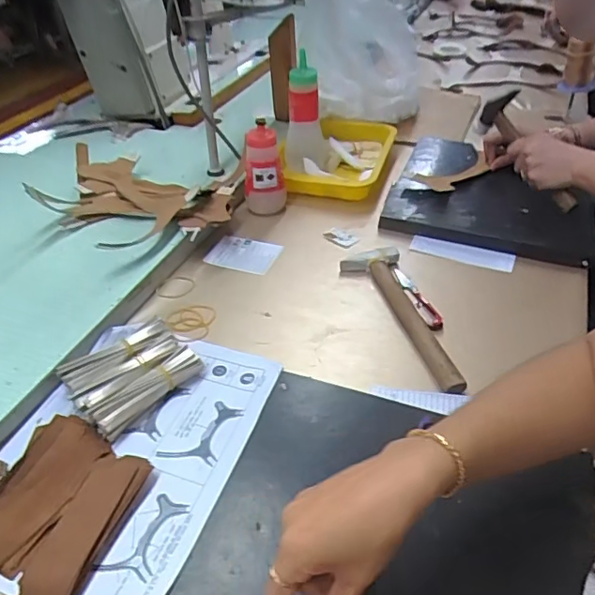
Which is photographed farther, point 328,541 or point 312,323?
point 312,323

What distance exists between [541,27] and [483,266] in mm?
1208

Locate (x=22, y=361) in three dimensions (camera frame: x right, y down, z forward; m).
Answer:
(-0.296, 0.069, 0.576)

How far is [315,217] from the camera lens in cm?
83.9

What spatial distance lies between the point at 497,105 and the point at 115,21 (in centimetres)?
66.5

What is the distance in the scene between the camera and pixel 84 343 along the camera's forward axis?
23.78 inches

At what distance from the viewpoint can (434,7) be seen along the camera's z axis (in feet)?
5.687

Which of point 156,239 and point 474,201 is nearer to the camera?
point 156,239

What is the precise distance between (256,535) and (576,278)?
0.537m

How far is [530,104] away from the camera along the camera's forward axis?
1.125m

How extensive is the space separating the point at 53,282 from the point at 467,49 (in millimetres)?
1291

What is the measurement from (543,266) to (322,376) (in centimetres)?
36.6

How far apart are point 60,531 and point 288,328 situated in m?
0.320

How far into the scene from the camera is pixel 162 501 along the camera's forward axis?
0.481 meters

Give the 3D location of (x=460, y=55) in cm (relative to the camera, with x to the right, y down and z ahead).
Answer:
(43.8, -65.1, 144.2)

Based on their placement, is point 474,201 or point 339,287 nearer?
point 339,287

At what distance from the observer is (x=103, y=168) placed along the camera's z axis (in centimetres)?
84.0

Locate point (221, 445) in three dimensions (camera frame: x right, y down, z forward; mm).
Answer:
(-74, 144, 523)

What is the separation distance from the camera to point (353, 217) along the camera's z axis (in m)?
0.842

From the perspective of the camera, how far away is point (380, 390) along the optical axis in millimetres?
554

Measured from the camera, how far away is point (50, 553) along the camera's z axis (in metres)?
0.437

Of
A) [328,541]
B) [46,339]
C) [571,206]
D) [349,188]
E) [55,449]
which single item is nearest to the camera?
[328,541]

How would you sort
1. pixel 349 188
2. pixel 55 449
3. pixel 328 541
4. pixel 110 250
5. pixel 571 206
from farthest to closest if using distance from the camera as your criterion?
pixel 349 188 → pixel 571 206 → pixel 110 250 → pixel 55 449 → pixel 328 541
